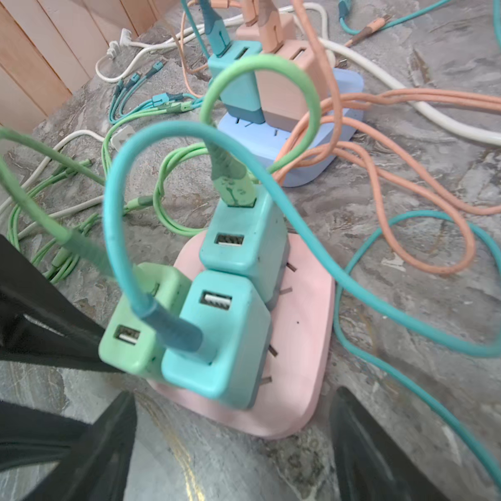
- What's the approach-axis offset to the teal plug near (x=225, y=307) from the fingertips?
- 20 millimetres.
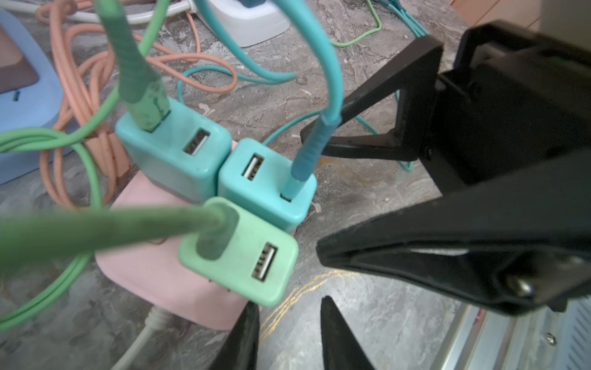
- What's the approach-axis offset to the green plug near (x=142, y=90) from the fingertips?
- 12 millimetres.
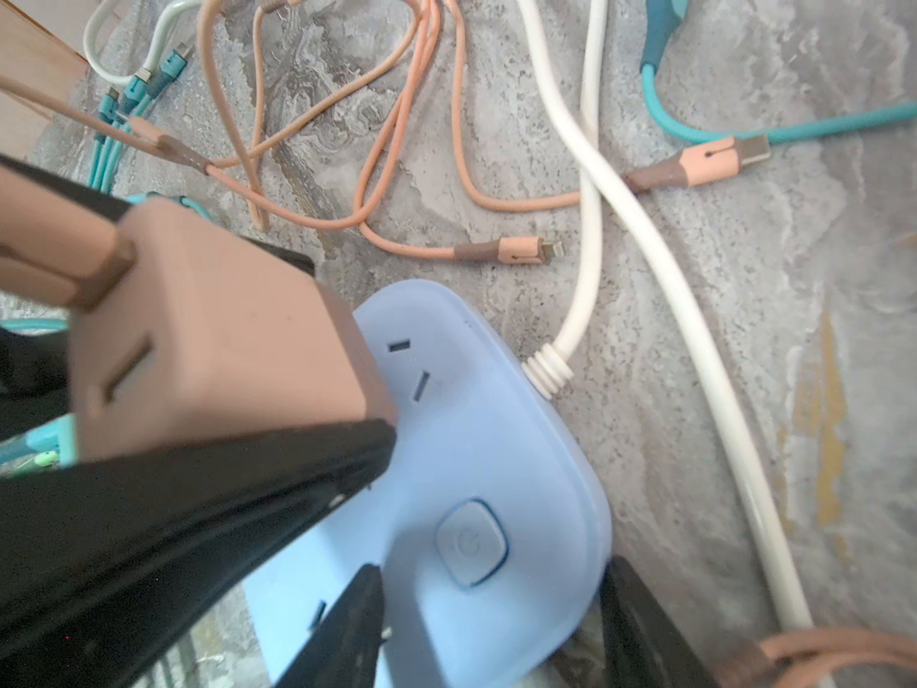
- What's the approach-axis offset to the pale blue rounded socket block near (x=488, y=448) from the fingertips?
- 16 millimetres.
